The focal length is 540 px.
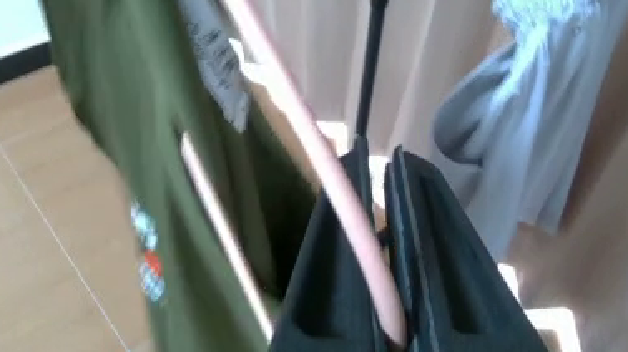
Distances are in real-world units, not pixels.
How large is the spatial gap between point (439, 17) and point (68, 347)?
1.038 m

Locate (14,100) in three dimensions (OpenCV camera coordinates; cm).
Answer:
(-91.1, -22.9, 170.8)

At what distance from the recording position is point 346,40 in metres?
1.254

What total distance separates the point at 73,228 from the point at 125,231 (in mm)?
131

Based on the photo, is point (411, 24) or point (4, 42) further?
point (4, 42)

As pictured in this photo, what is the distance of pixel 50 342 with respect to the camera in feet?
3.993

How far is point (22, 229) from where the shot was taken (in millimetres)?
1408

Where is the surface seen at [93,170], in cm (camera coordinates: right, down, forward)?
(-60.0, -1.4, 152.3)

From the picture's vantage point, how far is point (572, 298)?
114.1 cm

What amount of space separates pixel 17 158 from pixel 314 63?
0.875 m

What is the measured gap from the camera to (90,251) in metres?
1.359

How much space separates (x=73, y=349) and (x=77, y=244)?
0.276 metres

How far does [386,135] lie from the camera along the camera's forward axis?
4.425ft

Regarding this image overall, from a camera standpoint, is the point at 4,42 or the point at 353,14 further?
the point at 4,42

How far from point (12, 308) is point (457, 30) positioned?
1.145 m

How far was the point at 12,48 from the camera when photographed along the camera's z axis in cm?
184.7

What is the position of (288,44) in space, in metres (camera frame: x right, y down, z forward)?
(-0.065, -0.352, 1.474)

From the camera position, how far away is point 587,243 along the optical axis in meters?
1.023

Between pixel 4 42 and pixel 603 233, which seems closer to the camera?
pixel 603 233

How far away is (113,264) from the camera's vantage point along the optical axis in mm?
1332

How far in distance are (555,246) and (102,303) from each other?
1.014 meters
